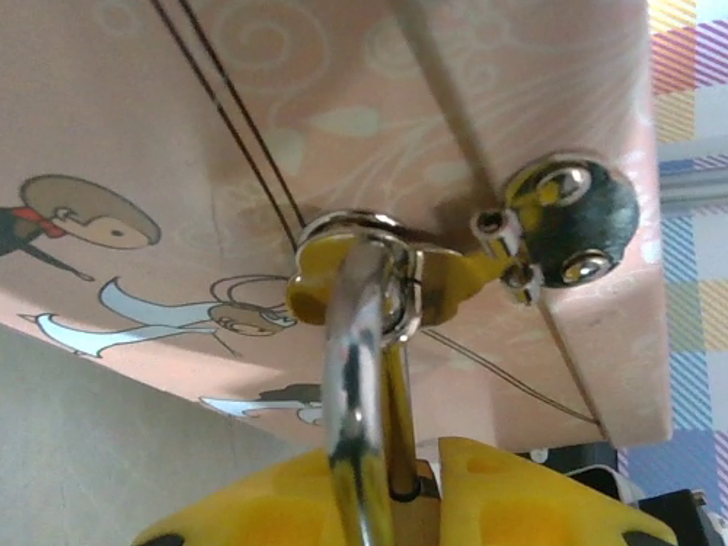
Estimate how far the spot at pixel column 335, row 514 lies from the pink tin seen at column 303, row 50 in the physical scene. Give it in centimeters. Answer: 5.1 cm
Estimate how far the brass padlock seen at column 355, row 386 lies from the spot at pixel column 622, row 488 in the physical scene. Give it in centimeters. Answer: 16.5 cm
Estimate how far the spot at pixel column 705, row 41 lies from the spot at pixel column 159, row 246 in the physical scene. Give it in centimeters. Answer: 59.8 cm
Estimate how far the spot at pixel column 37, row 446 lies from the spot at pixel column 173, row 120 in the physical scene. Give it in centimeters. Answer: 10.1 cm
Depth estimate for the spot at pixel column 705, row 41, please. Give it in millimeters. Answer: 507 mm
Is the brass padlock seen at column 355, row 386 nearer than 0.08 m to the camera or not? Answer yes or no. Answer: yes
